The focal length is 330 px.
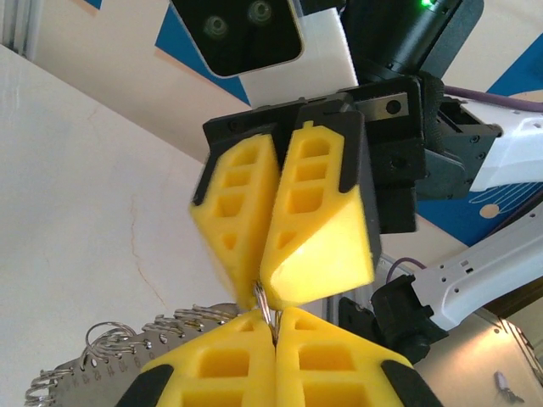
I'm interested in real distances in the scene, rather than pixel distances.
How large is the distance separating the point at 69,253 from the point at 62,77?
0.47m

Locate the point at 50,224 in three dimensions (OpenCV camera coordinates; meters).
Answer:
(-0.261, 0.025, 0.390)

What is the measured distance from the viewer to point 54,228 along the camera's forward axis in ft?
1.28

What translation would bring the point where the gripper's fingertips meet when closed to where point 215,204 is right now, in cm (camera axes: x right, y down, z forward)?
(-2.0, -3.4, 1.9)

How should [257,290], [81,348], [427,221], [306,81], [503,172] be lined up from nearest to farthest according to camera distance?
1. [257,290]
2. [306,81]
3. [503,172]
4. [81,348]
5. [427,221]

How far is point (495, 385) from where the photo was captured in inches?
24.49

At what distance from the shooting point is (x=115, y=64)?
0.64 m

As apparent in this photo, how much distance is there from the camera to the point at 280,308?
0.09 meters

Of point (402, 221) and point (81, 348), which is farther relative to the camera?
point (81, 348)

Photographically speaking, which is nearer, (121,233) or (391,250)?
(121,233)

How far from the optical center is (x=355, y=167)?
0.330 ft

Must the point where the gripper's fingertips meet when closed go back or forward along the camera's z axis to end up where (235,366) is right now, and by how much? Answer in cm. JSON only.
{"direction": "back", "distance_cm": 2.2}

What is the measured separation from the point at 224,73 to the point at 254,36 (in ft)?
0.07

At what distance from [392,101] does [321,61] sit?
0.112 feet

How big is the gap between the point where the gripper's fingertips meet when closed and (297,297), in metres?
0.01

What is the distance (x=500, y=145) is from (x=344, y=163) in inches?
7.58

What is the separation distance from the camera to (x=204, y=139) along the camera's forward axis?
0.69m

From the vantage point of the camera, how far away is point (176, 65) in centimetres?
62.7

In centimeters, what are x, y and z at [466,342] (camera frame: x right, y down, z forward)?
(39.9, 28.8, 67.8)

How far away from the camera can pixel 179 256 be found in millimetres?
456

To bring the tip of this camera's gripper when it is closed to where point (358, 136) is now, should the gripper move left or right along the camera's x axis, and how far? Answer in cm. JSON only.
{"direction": "right", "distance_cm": 2.7}

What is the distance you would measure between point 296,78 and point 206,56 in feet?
0.13

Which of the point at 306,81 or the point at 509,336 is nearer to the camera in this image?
the point at 306,81

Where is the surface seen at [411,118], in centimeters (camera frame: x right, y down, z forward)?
(5.9, -3.6, 14.1)

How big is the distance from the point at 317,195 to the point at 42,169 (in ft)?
1.53

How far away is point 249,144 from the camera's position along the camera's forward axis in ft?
0.42

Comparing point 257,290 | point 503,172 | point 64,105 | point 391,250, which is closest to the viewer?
point 257,290
